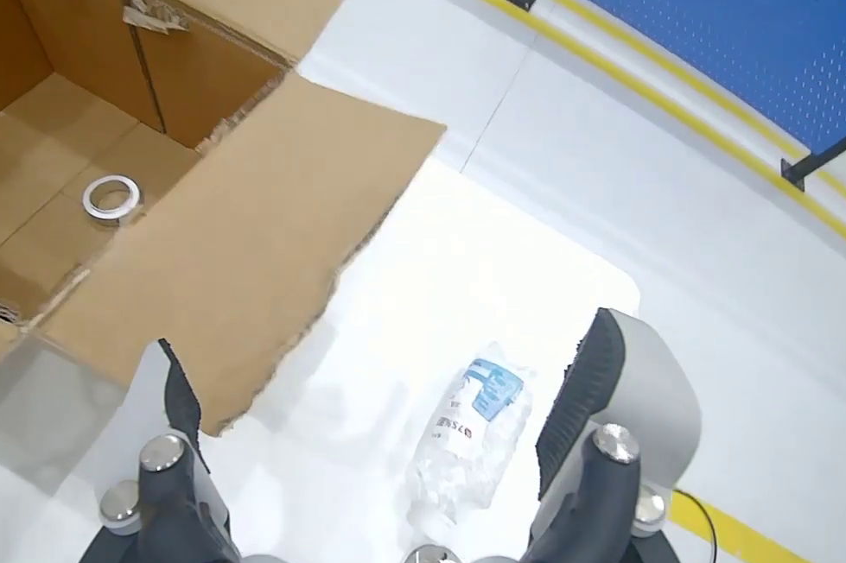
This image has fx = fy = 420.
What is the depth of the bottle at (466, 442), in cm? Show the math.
Actual span ≈ 7.8 cm
Opposite edges: (428, 425), (509, 462)
Span in pixels = √((509 - 428)² + (462 - 425)²) = 89 px
Distance from the camera = focal length × actual span / span in pixels = 420 × 7.8 / 89 = 36.8 cm
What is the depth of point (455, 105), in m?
1.493
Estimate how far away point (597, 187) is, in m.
1.512
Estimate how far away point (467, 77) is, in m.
1.575
